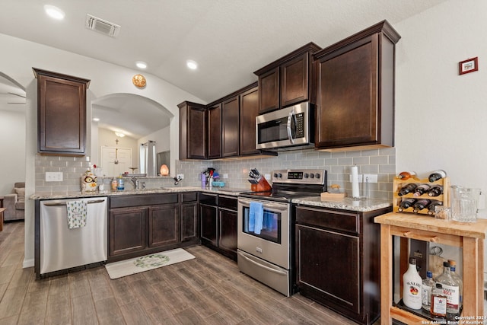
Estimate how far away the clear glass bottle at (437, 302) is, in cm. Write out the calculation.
Edges: (439, 283), (438, 317)
Actual size ≈ 22.9 cm
Size in pixels = √((439 − 438)² + (317 − 283)²) = 34 px
Focal length ≈ 230 px
Depth = focal length × actual size ÷ size in pixels = 230 × 22.9 ÷ 34 = 154.9 cm
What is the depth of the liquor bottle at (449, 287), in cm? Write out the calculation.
Edges: (443, 262), (459, 315)
Actual size ≈ 36.2 cm
Size in pixels = √((459 − 443)² + (315 − 262)²) = 55 px
Depth = focal length × actual size ÷ size in pixels = 230 × 36.2 ÷ 55 = 151.4 cm
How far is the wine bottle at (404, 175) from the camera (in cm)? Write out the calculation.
Edges: (396, 175), (416, 175)
Actual size ≈ 16.8 cm
Size in pixels = 416 − 396 = 20 px
Depth = focal length × actual size ÷ size in pixels = 230 × 16.8 ÷ 20 = 193.2 cm
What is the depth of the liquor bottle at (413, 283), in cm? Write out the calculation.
Edges: (412, 257), (412, 309)
Actual size ≈ 38.3 cm
Size in pixels = 309 − 257 = 52 px
Depth = focal length × actual size ÷ size in pixels = 230 × 38.3 ÷ 52 = 169.4 cm
